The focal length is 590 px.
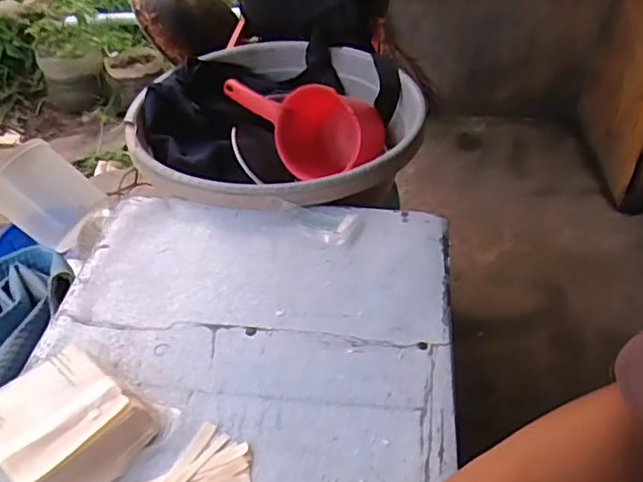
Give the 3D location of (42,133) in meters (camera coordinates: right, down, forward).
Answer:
(-1.069, -0.412, 2.334)

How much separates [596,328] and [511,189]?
27.08 inches

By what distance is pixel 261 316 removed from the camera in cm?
60.7

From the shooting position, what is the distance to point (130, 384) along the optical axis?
0.54m

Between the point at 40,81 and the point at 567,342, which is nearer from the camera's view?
the point at 567,342

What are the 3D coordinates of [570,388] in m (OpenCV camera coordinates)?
(0.632, 0.374, 1.454)

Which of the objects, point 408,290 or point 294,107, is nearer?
point 408,290

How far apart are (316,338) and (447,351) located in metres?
0.13

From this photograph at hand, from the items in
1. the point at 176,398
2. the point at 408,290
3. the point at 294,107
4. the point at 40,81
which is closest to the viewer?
the point at 176,398

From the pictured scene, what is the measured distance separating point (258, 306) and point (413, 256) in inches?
7.42

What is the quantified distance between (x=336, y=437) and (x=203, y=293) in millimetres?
216

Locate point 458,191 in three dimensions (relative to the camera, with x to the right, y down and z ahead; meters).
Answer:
(0.492, -0.180, 2.093)

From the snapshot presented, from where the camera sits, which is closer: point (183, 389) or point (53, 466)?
point (53, 466)

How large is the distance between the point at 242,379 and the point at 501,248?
4.649ft

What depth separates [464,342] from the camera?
1.52 metres

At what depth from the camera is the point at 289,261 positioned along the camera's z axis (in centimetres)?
66.4

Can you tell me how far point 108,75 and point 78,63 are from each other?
105mm

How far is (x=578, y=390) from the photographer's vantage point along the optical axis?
57.25 inches

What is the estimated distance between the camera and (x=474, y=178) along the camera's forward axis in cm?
216.4

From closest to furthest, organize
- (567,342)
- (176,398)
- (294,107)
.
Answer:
(176,398) < (294,107) < (567,342)

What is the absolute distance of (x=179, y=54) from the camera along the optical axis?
1.06 m

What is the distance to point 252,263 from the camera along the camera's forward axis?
0.66m

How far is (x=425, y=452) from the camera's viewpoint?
496 mm
